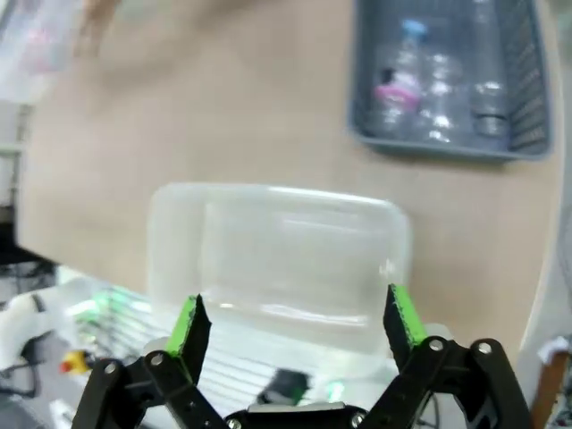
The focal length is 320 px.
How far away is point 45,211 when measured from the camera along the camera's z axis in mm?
654

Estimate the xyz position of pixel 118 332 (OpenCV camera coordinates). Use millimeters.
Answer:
(-451, 299, 754)

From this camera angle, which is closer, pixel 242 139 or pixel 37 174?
pixel 242 139

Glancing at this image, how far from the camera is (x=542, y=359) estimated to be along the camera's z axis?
1014mm

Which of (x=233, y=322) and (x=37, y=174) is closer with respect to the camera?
(x=233, y=322)

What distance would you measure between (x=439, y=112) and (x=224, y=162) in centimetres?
32.1

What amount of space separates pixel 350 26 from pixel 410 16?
93 mm

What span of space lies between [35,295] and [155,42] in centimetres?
66.3

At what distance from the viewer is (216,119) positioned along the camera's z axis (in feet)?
1.61

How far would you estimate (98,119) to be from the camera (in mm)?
584

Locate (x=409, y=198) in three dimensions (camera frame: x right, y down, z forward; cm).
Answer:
(16.2, -2.9, 40.6)

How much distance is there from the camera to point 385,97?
38.6 cm

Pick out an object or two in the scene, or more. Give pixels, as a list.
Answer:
- pink band (391, 92)

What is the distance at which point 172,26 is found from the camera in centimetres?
52.1

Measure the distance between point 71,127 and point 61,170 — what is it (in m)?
0.10

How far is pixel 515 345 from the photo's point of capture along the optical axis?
1.186ft

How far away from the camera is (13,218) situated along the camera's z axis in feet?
4.53

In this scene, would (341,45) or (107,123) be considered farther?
(107,123)
